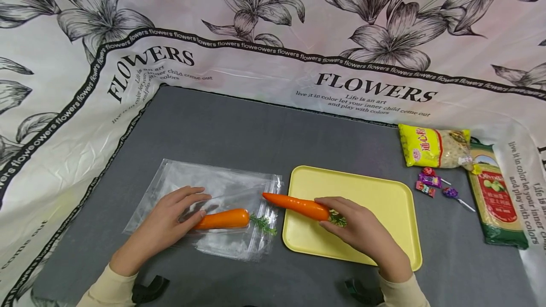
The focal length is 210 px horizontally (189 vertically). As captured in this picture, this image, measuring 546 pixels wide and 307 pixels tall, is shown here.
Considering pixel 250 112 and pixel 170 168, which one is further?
pixel 250 112

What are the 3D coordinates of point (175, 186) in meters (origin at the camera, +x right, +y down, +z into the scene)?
(-0.219, 0.086, 0.485)

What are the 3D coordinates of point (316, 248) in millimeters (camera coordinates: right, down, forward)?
(106, 231, 456)

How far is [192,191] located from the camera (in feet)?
1.405

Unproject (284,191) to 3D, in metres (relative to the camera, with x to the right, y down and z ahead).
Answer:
(0.039, 0.102, 0.504)

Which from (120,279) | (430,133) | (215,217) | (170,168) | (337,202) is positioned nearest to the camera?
(120,279)

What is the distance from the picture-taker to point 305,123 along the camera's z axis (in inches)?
24.39

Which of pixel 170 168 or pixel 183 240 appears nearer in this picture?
pixel 183 240

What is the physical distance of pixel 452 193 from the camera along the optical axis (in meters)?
0.521

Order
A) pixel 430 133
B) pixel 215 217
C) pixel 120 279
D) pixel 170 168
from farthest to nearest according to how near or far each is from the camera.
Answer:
pixel 430 133 → pixel 170 168 → pixel 215 217 → pixel 120 279

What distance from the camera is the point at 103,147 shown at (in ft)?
1.500

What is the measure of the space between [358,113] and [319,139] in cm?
16.4

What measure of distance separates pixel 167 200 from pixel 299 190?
11.41 inches

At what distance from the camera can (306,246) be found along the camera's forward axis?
0.455m

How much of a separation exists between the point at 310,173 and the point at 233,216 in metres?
0.216

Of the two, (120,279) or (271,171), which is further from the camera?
(271,171)

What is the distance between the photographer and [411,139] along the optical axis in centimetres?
57.4

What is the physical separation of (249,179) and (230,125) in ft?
0.631

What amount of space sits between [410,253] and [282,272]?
0.288 m

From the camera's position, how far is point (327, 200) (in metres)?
0.406

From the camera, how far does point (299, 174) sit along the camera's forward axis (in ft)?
1.692

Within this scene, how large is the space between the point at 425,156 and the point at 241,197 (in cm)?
49.5

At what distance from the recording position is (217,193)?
474 millimetres
